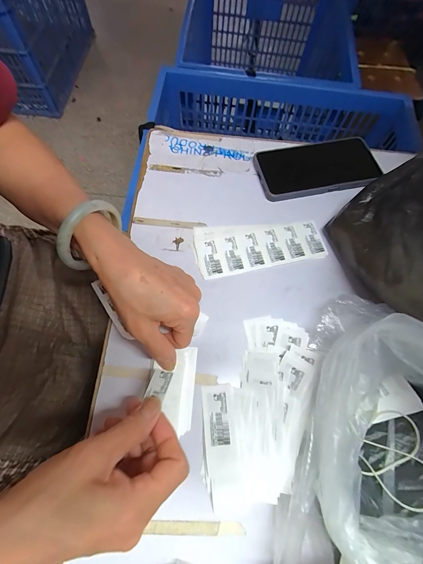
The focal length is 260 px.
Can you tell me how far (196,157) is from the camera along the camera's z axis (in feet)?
1.196

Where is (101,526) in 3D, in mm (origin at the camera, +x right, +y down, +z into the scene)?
(-60, 135, 144)

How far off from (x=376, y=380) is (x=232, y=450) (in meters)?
0.134

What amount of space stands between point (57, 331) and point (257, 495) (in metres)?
0.261

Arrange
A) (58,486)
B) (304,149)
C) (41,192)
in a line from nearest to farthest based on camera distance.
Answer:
1. (58,486)
2. (41,192)
3. (304,149)

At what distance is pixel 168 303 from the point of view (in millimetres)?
217

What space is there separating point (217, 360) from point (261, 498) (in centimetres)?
11.9

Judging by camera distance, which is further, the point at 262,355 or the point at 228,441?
the point at 262,355

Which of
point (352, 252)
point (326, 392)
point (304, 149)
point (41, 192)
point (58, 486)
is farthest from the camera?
point (304, 149)

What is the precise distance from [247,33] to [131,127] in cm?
76.1

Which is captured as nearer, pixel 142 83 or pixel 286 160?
pixel 286 160

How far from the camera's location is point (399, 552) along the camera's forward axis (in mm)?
178

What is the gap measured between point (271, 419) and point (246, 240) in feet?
0.633

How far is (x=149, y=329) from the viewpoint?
22.1 centimetres

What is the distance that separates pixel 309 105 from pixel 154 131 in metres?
0.782

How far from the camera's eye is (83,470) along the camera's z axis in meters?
0.154

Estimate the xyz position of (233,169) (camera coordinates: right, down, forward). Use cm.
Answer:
(3.0, -15.4, 35.9)

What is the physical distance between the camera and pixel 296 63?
142.5cm

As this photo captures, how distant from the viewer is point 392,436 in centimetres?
23.1

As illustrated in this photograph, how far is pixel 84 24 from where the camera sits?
1.498m

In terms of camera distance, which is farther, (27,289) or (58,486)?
(27,289)

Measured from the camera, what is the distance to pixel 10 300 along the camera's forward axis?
27.3cm

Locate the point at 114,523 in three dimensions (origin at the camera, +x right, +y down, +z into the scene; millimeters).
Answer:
(-54, 135, 146)
